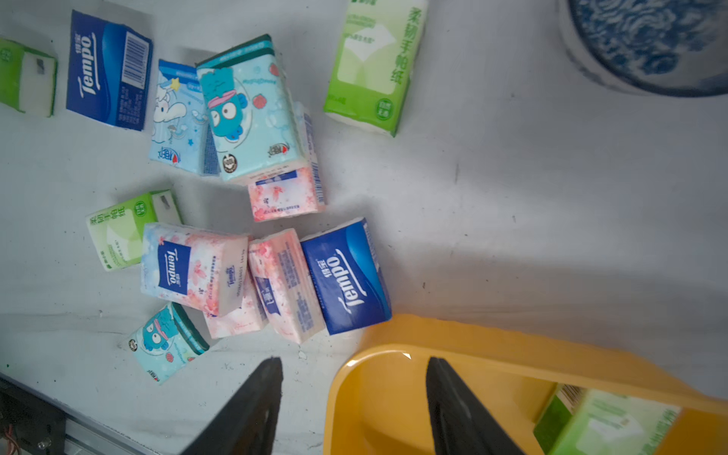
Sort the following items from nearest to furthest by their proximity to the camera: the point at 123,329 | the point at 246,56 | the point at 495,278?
the point at 246,56, the point at 495,278, the point at 123,329

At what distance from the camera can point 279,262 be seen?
0.178 m

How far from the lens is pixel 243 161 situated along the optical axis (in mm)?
159

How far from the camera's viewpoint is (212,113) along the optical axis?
0.526 ft

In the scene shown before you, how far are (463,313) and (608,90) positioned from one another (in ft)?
0.562

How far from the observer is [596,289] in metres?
0.183

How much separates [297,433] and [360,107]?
28.0 centimetres

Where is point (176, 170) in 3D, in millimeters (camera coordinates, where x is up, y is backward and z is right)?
(49, -234, -163)

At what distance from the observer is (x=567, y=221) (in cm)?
18.0

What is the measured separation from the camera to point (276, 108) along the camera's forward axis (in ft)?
0.510

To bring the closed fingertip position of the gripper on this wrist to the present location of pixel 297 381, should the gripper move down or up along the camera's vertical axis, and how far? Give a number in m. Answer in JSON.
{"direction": "down", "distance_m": 0.084}

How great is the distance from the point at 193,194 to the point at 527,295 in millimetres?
290

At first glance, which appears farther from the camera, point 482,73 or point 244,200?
point 244,200

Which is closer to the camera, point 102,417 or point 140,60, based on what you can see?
point 140,60

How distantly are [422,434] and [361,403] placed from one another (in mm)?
59

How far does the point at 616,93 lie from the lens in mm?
165

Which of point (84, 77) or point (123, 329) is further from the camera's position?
point (123, 329)

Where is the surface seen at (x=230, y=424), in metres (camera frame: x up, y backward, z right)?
(-0.046, -0.064, -0.031)

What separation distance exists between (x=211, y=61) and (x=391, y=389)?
0.267m

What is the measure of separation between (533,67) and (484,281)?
0.143m

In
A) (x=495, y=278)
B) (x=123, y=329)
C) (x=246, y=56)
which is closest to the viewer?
(x=246, y=56)

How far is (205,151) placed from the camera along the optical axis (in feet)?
0.661

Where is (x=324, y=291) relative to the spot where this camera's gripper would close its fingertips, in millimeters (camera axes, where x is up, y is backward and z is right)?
(6, -97, -23)

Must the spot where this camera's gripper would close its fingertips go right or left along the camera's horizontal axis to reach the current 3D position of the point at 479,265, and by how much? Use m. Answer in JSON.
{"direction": "right", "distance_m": 0.096}

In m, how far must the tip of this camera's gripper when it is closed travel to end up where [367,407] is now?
0.167

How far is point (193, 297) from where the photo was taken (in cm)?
17.9

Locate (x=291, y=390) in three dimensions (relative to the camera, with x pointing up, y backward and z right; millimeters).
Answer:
(-145, -243, -60)
